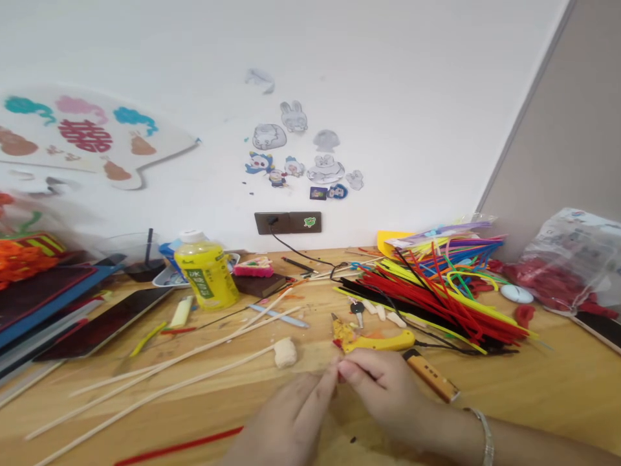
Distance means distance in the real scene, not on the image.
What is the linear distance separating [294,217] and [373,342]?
0.418 meters

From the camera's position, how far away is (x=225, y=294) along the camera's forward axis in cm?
43.1

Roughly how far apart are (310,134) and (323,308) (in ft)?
1.627

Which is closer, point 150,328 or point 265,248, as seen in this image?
point 150,328

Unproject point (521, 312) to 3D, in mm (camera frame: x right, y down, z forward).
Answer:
(403, 207, 317)

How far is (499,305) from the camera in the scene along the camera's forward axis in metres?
0.361

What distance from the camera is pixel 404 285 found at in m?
0.409

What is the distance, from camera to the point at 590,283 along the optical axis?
244mm

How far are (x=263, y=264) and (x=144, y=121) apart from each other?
41.8 cm

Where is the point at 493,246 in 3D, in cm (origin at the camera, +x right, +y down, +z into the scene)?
(51.6, 5.3, 48.4)

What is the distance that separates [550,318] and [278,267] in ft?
2.037

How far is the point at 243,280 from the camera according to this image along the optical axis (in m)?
0.486

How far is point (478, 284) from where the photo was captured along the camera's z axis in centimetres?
40.6

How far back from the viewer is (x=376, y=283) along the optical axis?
440mm

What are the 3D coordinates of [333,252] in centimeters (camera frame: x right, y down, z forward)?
(7.2, 7.9, 62.6)

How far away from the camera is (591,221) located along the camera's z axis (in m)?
0.286

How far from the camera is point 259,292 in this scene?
45.1 centimetres

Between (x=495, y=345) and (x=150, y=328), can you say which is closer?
(x=495, y=345)

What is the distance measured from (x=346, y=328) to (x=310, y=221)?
363mm

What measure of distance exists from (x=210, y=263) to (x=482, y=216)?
71.8cm
